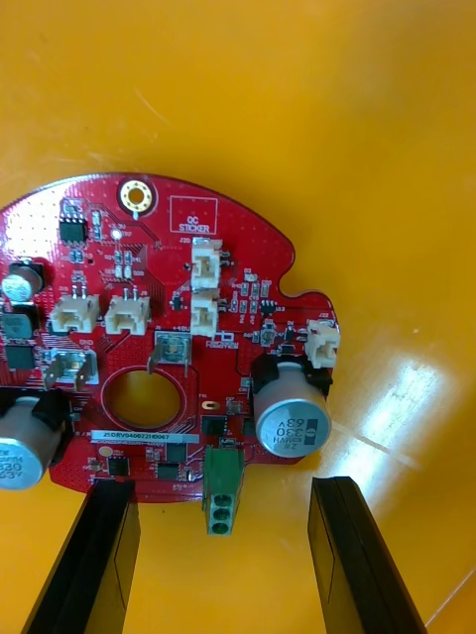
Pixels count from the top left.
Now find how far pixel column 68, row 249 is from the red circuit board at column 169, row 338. 2.9 cm
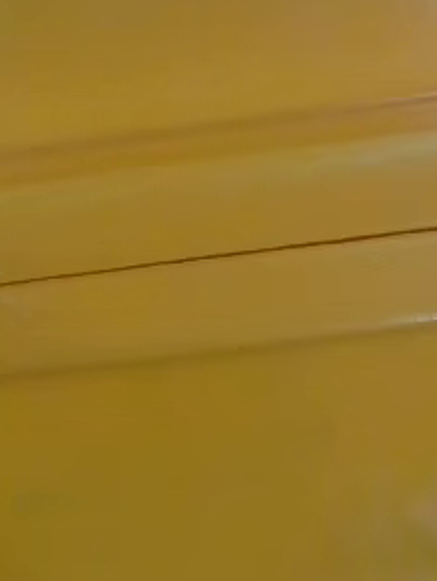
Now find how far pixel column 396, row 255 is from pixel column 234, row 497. 9.6 cm
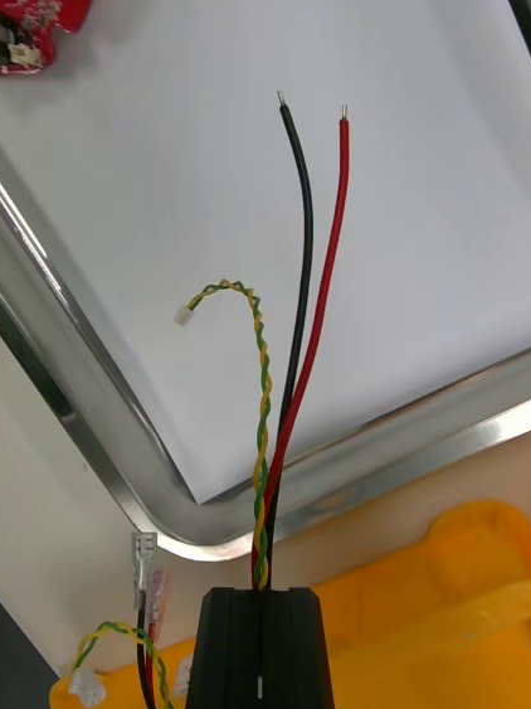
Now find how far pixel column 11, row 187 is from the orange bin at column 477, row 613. 25.6 cm
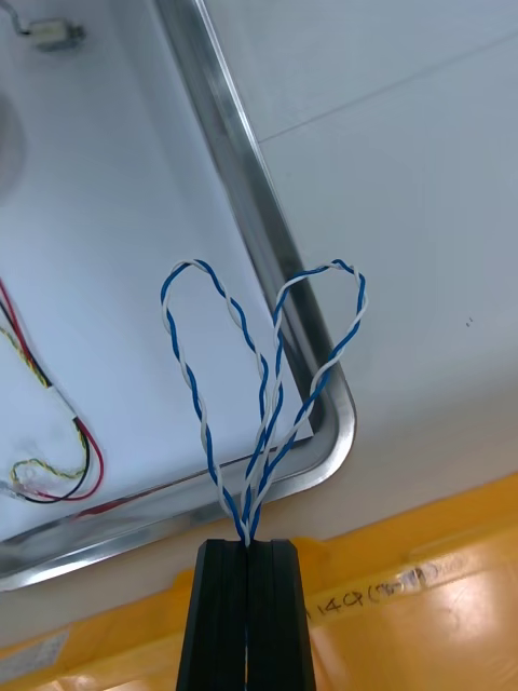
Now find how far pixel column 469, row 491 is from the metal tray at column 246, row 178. 22.3 cm
